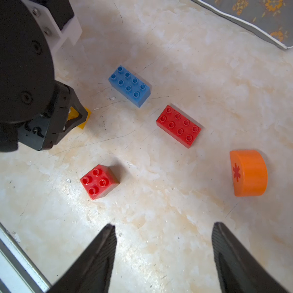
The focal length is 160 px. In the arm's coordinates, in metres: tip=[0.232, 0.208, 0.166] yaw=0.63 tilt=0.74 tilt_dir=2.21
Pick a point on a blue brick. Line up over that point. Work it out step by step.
Blue brick: at (129, 86)
Spot straight below the gripper: (163, 210)
Offset right in the image ≈ -0.056 m
Offset up in the image ≈ 0.177 m
Image right, in the arm's axes = (cos(yaw), sin(yaw)) = (cos(0.63), sin(0.63)) = (0.808, 0.589)
Image up, in the arm's axes = (-sin(yaw), cos(yaw)) = (-0.589, 0.808)
Move = offset right × image right + offset up × image up = -0.056 × (0.808, 0.589) + 0.177 × (-0.589, 0.808) = (-0.150, 0.110) m
Target = tip + move = (0.232, 0.208) + (-0.150, 0.110) = (0.082, 0.318) m
Distance to move = √((-0.150)² + 0.110²) = 0.186 m
Lined up before the move (within 0.02 m)? 0.186 ≥ 0.02, so no
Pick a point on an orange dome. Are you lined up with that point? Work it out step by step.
Orange dome: at (249, 173)
Spot straight below the gripper: (163, 210)
Offset right in the image ≈ 0.116 m
Offset up in the image ≈ 0.048 m
Image right, in the arm's axes = (cos(yaw), sin(yaw)) = (cos(0.63), sin(0.63)) = (0.808, 0.589)
Image up, in the arm's axes = (-sin(yaw), cos(yaw)) = (-0.589, 0.808)
Move = offset right × image right + offset up × image up = 0.116 × (0.808, 0.589) + 0.048 × (-0.589, 0.808) = (0.065, 0.107) m
Target = tip + move = (0.232, 0.208) + (0.065, 0.107) = (0.297, 0.315) m
Distance to move = √(0.065² + 0.107²) = 0.125 m
Lined up (within 0.02 m)? 0.125 ≥ 0.02, so no
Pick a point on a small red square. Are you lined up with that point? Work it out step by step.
Small red square: at (99, 181)
Spot straight below the gripper: (163, 210)
Offset right in the image ≈ -0.085 m
Offset up in the image ≈ 0.036 m
Image right, in the arm's axes = (cos(yaw), sin(yaw)) = (cos(0.63), sin(0.63)) = (0.808, 0.589)
Image up, in the arm's axes = (-sin(yaw), cos(yaw)) = (-0.589, 0.808)
Move = offset right × image right + offset up × image up = -0.085 × (0.808, 0.589) + 0.036 × (-0.589, 0.808) = (-0.090, -0.021) m
Target = tip + move = (0.232, 0.208) + (-0.090, -0.021) = (0.142, 0.187) m
Distance to move = √((-0.090)² + (-0.021)²) = 0.092 m
Lined up (within 0.02 m)? 0.092 ≥ 0.02, so no
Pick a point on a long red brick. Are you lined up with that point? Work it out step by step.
Long red brick: at (178, 125)
Spot straight below the gripper: (163, 210)
Offset right in the image ≈ 0.023 m
Offset up in the image ≈ 0.117 m
Image right, in the arm's axes = (cos(yaw), sin(yaw)) = (cos(0.63), sin(0.63)) = (0.808, 0.589)
Image up, in the arm's axes = (-sin(yaw), cos(yaw)) = (-0.589, 0.808)
Move = offset right × image right + offset up × image up = 0.023 × (0.808, 0.589) + 0.117 × (-0.589, 0.808) = (-0.050, 0.108) m
Target = tip + move = (0.232, 0.208) + (-0.050, 0.108) = (0.182, 0.316) m
Distance to move = √((-0.050)² + 0.108²) = 0.119 m
Lined up (within 0.02 m)? 0.119 ≥ 0.02, so no
